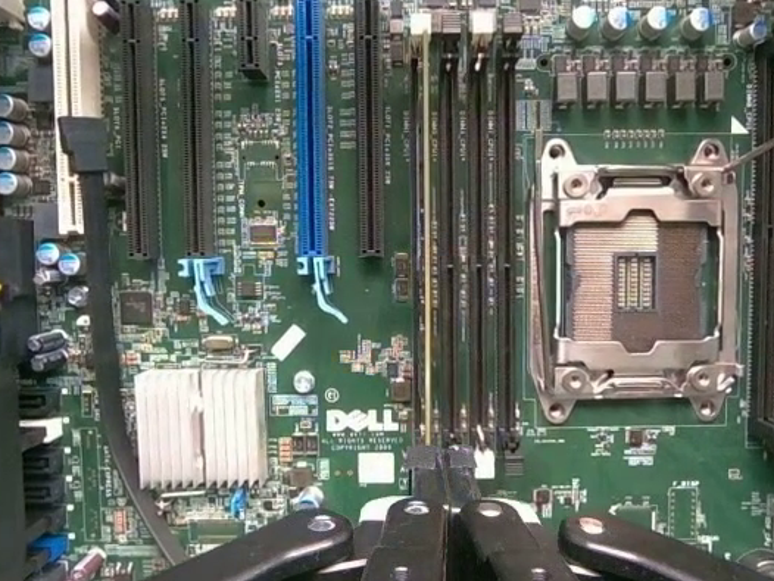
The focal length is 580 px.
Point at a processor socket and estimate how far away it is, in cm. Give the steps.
Position in the image: (632, 256)
Opposite edges: (631, 167), (635, 397)
Span in pixels = √((635 − 631)² + (397 − 167)²) = 230 px
Actual span ≈ 8.3 cm
Distance = focal length × actual span ÷ span in pixels = 580 × 8.3 ÷ 230 = 20.9 cm
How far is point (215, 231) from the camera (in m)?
0.211
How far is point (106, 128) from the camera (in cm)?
21.0
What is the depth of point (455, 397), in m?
0.212
